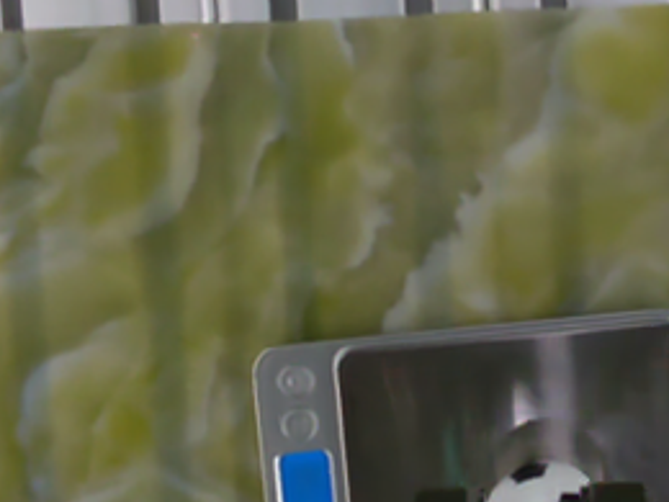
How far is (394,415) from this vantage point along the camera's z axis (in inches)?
13.35

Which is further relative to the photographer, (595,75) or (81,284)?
(81,284)

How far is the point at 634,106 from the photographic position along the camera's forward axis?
33.3 cm

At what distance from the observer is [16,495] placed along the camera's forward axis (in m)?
0.371

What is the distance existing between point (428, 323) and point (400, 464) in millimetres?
42

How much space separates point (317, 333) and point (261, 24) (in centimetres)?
9.3

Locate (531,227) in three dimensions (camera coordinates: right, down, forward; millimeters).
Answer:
(58, -7, 341)

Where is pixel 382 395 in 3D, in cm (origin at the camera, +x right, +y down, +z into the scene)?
(1.4, 4.2, 33.9)

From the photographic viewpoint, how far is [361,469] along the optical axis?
1.122 ft

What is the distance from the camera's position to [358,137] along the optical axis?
34.7 centimetres

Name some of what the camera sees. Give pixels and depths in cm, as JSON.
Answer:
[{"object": "scale platform", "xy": [515, 387], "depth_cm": 33.2}, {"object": "ball", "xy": [536, 495], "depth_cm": 29.7}]

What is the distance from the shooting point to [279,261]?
354 mm

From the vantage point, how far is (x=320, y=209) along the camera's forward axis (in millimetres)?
351

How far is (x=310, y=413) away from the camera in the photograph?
344 mm

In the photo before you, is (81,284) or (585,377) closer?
(585,377)

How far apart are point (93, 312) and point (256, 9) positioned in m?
0.102

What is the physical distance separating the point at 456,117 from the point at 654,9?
0.067 meters
